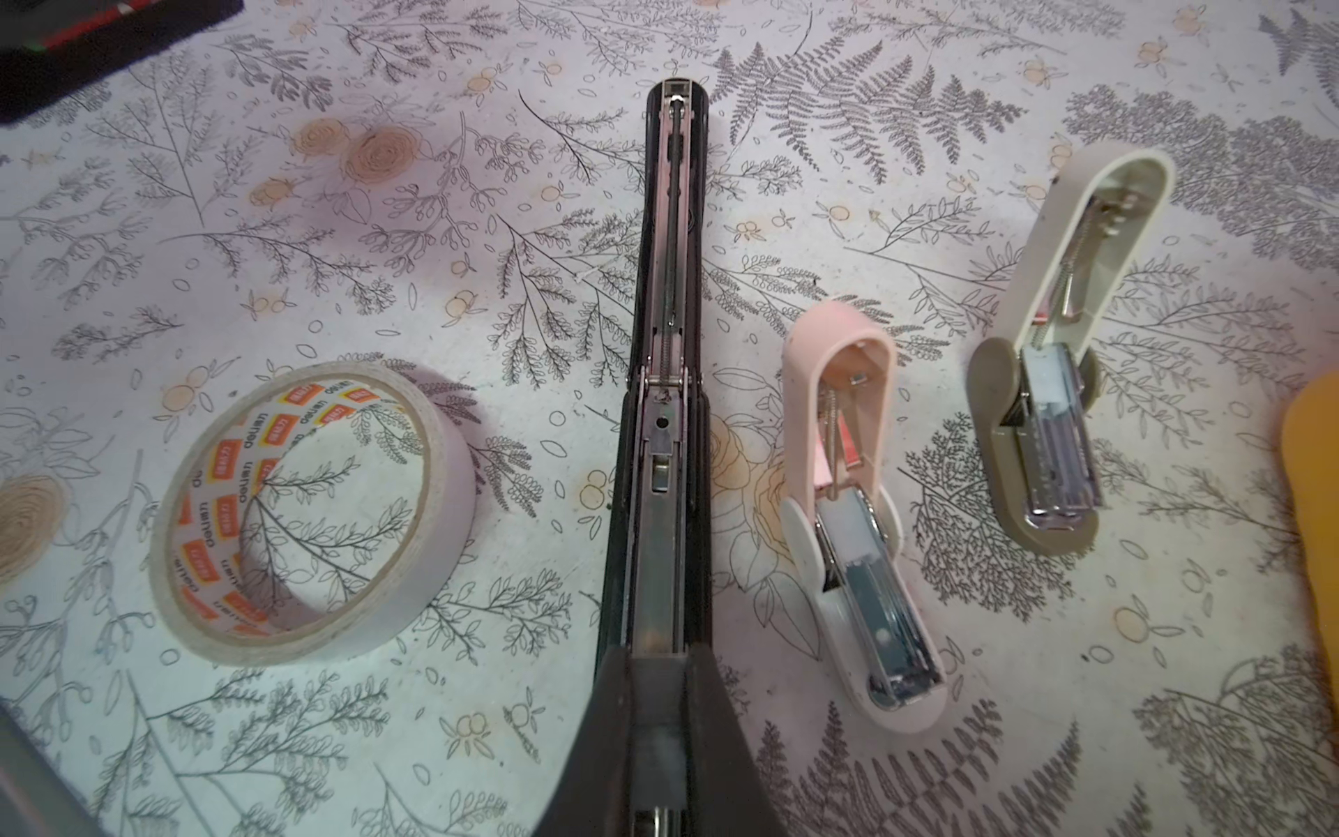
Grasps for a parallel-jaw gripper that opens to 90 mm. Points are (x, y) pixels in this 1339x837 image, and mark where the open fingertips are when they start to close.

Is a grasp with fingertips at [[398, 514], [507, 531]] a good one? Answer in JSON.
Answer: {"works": true}

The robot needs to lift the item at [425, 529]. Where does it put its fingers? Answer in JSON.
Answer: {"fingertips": [[378, 443], [421, 364]]}

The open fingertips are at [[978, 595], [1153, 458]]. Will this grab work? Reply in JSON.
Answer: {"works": false, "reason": "slips"}

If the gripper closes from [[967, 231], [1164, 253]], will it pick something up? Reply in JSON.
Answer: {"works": true}

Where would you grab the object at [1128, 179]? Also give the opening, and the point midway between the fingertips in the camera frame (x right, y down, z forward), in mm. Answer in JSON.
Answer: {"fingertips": [[965, 268], [1179, 265]], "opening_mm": 63, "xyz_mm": [125, -40, 143]}

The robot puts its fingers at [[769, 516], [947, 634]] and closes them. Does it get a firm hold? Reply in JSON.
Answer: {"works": false, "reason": "finger_hits_object"}

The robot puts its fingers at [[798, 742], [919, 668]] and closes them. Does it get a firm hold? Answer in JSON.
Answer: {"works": false, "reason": "finger_hits_object"}

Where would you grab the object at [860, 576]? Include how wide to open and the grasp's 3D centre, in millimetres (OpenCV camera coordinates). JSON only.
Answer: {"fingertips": [[755, 466], [919, 417]], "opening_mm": 47, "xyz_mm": [47, 9, 125]}

